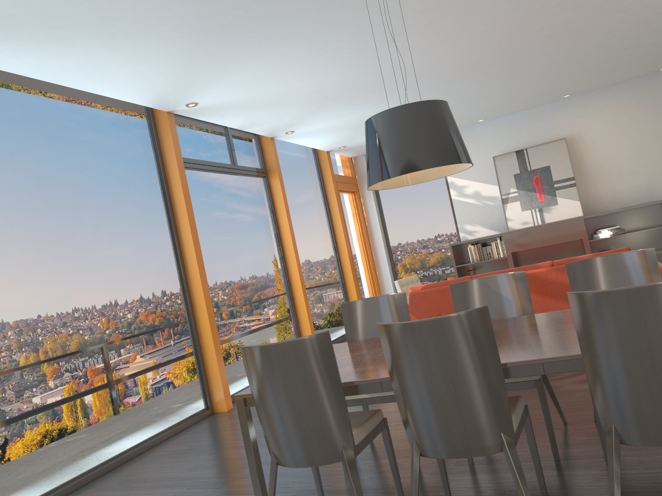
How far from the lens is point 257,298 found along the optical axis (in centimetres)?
717

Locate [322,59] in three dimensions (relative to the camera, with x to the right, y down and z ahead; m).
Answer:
(-0.08, -1.73, 5.37)

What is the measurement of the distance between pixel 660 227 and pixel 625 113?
6.49ft

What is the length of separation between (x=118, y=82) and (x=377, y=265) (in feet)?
22.3

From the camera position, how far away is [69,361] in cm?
447

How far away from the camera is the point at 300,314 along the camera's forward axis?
26.0 feet

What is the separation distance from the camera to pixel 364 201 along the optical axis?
10.9 metres

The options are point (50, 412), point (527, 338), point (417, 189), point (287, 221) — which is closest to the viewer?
point (527, 338)

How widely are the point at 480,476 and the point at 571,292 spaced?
1367 mm

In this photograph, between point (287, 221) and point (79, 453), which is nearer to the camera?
point (79, 453)

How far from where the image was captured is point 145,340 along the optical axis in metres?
5.25

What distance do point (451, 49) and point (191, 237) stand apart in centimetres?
330

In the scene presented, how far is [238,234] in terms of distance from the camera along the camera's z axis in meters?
7.06

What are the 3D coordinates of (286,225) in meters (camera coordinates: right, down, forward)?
(-0.61, -0.24, 7.94)

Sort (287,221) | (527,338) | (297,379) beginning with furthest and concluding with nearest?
1. (287,221)
2. (527,338)
3. (297,379)

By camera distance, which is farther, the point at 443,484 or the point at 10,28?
the point at 10,28

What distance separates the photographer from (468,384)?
7.31 ft

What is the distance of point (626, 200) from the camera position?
932cm

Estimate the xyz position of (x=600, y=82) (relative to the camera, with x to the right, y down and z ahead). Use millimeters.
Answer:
(4217, -2502, 8957)

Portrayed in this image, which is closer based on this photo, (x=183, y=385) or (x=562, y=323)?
(x=562, y=323)

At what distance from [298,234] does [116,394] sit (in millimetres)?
4259

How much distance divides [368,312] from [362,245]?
22.3 feet

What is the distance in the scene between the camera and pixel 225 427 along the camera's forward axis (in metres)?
5.17
